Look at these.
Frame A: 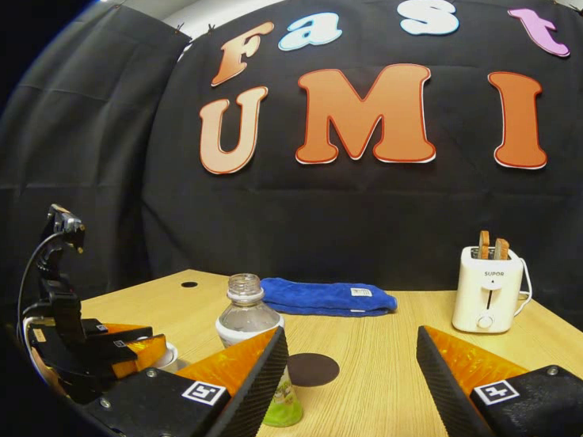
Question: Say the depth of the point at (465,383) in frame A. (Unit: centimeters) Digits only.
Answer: 6.3

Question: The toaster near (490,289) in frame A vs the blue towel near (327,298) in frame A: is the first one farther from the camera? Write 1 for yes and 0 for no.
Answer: 0

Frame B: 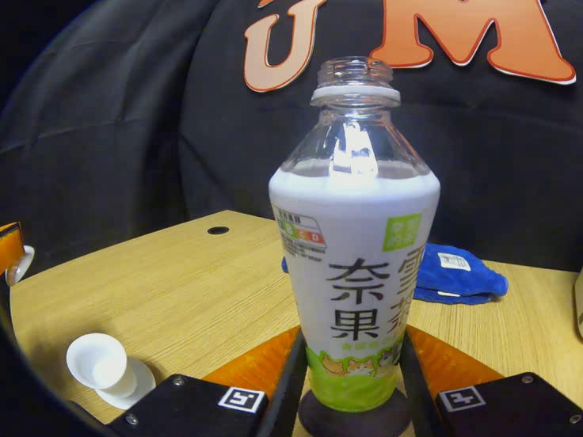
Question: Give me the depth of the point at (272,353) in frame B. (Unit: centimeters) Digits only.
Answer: 11.3

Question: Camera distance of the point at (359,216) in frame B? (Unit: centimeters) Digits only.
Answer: 6.8

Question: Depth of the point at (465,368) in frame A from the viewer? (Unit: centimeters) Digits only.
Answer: 7.2

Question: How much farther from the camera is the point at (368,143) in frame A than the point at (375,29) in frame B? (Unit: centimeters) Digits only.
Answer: 22.1

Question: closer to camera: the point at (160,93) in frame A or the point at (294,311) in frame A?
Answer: point at (294,311) in frame A

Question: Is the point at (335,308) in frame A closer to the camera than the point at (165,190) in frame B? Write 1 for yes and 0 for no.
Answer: 1

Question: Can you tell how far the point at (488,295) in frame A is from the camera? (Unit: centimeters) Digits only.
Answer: 30.2

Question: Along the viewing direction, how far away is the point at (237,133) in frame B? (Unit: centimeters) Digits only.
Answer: 65.0

